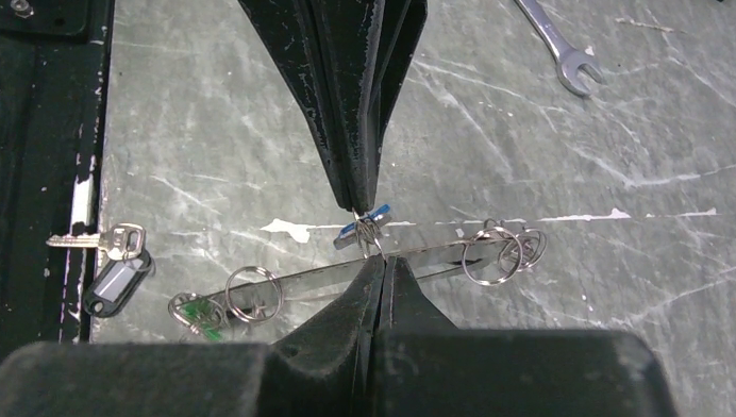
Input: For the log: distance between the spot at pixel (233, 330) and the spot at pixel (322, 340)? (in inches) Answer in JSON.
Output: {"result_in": 9.7}
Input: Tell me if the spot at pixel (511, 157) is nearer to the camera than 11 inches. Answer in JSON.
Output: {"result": false}
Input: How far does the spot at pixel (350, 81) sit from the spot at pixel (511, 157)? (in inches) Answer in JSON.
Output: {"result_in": 12.0}
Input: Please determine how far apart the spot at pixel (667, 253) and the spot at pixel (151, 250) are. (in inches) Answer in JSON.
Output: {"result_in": 17.1}
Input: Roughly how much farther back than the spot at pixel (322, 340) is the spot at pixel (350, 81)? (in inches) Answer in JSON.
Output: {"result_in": 1.7}
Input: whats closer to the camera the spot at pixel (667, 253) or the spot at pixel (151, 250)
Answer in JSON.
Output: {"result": "spot at pixel (151, 250)"}
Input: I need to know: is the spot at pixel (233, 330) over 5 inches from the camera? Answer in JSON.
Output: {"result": true}
